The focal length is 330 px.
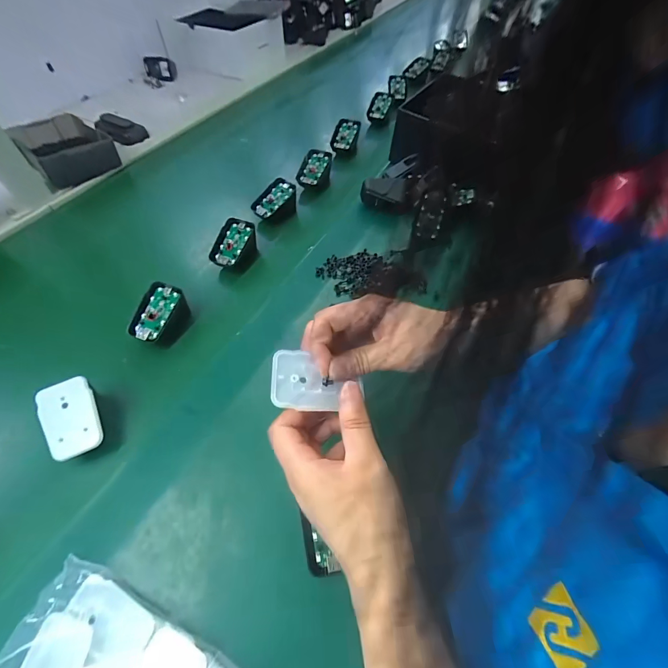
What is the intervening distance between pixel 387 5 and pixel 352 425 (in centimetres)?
158.7

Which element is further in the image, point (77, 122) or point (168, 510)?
point (77, 122)

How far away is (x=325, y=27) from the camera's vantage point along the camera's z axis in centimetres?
101.7

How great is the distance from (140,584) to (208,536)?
0.177ft

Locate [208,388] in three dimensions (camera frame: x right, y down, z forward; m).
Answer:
(-0.134, 0.058, 0.356)

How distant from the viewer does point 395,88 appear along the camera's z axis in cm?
73.9

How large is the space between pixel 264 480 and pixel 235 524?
44 mm

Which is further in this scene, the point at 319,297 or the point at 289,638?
the point at 319,297

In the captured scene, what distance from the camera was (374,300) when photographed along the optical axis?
0.25 m

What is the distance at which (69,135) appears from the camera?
607 millimetres

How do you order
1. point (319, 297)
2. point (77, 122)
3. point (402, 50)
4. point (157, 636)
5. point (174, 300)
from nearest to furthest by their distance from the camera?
1. point (157, 636)
2. point (174, 300)
3. point (319, 297)
4. point (77, 122)
5. point (402, 50)

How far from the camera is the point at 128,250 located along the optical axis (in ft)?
2.13

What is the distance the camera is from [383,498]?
178mm

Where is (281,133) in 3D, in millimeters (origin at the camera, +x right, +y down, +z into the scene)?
(-167, -636, 1055)

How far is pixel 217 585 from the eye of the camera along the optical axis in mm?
263

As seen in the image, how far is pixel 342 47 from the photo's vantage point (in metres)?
1.01

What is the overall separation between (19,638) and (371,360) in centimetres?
29.5

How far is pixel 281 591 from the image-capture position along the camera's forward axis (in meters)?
0.27

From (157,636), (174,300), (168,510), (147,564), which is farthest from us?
(174,300)

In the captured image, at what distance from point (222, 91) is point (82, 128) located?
0.38 metres

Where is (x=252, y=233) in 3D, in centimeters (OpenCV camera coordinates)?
(-10.9, -13.6, 44.9)

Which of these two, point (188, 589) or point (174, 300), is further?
point (174, 300)

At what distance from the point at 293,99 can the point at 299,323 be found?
86.7 centimetres
